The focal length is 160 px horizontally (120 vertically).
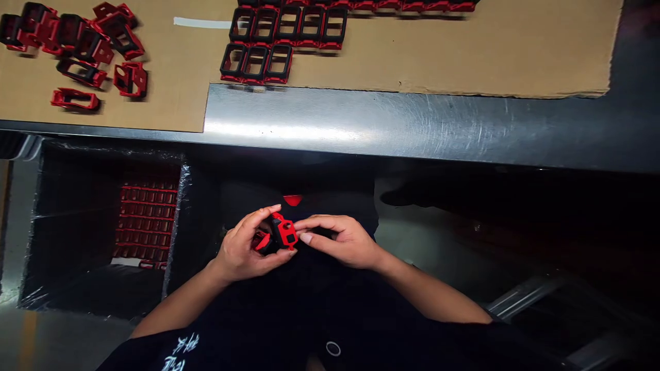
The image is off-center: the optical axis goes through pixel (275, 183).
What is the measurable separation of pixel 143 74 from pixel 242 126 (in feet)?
0.563

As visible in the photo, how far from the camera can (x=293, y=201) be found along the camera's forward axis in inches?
20.95

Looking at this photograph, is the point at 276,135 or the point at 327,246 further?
the point at 276,135

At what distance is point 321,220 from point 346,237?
0.039 metres

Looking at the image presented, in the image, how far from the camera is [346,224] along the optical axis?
21.0 centimetres

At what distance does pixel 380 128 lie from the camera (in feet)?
0.778

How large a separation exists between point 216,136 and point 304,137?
0.136m

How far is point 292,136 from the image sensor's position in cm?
24.4

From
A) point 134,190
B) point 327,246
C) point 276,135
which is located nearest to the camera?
point 327,246

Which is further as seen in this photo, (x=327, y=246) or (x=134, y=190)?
(x=134, y=190)

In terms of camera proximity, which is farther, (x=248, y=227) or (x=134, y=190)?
(x=134, y=190)

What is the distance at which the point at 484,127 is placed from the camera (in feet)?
0.760

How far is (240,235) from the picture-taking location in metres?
0.202

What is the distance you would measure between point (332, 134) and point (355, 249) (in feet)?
0.670

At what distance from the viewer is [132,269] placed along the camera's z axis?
0.579 m

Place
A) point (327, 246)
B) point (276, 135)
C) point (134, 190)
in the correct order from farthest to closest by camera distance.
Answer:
1. point (134, 190)
2. point (276, 135)
3. point (327, 246)

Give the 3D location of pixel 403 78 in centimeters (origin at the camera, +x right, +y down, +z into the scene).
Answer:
(18.0, -19.6, 23.0)

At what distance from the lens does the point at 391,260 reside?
211 mm

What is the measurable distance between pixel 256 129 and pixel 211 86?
0.366 ft

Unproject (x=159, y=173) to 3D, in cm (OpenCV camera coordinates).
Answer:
(-40.2, -4.0, 56.1)

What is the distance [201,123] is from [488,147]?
0.421 meters

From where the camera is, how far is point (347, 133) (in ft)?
0.787

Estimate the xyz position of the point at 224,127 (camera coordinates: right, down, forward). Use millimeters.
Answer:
(-79, -110, 250)
